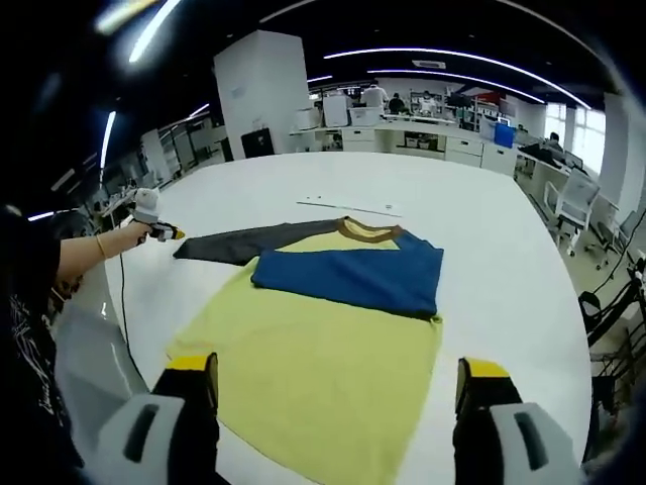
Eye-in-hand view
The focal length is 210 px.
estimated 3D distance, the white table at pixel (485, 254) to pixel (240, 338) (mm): 453
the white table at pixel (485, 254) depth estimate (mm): 342
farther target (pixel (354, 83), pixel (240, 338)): pixel (354, 83)
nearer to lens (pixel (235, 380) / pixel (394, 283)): pixel (235, 380)
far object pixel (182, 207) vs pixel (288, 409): pixel (182, 207)
